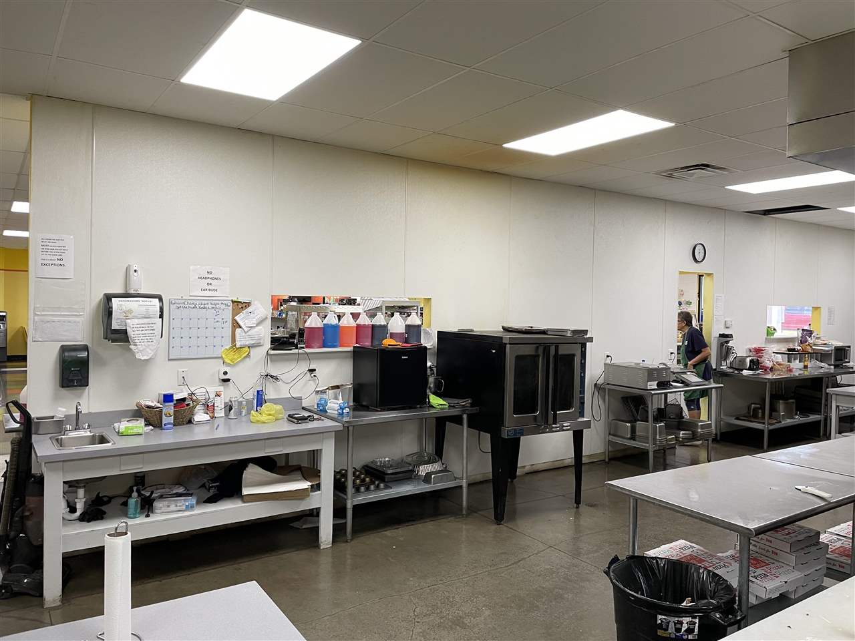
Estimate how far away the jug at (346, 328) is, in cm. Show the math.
Opposite edges: (348, 312), (348, 348)
Real size ≈ 30.2 cm
Size in pixels = 348 − 312 = 36 px
Focal length ≈ 640 px
Depth = focal length × real size ÷ size in pixels = 640 × 30.2 ÷ 36 = 536.9 cm
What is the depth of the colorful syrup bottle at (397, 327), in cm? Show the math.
Opposite edges: (396, 312), (396, 342)
Real size ≈ 26.3 cm
Size in pixels = 342 − 312 = 30 px
Depth = focal length × real size ÷ size in pixels = 640 × 26.3 ÷ 30 = 561.1 cm
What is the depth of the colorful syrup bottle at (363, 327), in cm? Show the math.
Opposite edges: (364, 312), (363, 346)
Real size ≈ 29.6 cm
Size in pixels = √((364 − 363)² + (346 − 312)²) = 34 px
Depth = focal length × real size ÷ size in pixels = 640 × 29.6 ÷ 34 = 557.2 cm
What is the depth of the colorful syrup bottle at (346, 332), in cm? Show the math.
Opposite edges: (347, 312), (347, 348)
Real size ≈ 30.1 cm
Size in pixels = 348 − 312 = 36 px
Depth = focal length × real size ÷ size in pixels = 640 × 30.1 ÷ 36 = 535.1 cm
